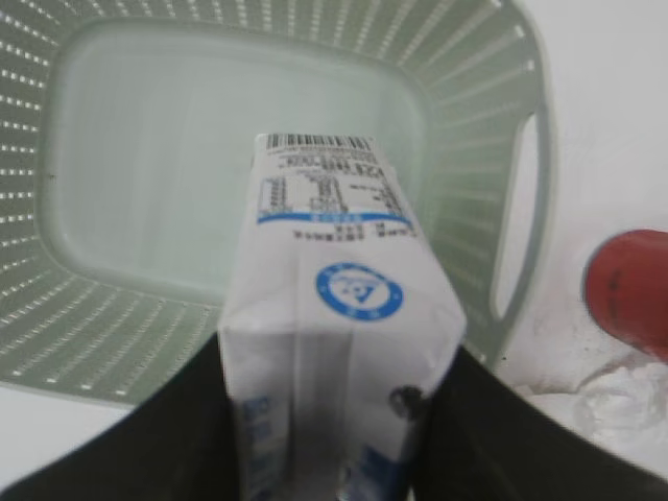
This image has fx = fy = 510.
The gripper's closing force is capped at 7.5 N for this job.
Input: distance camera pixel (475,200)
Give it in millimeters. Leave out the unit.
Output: 200
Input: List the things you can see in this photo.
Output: A white carton with blue markings, a pale green plastic basket, a red object, some clear crinkled material, and dark gripper fingers are in view.
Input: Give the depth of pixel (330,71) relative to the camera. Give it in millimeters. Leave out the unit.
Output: 239
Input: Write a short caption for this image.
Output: A gripper holds a white and blue carton over a pale green basket on a white surface.
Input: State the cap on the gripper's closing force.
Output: 7.5 N
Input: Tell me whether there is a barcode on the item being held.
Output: Yes, there is a barcode at its far end.
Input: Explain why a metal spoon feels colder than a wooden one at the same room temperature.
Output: Metal conducts heat away from your hand faster than wood does, so it feels colder.
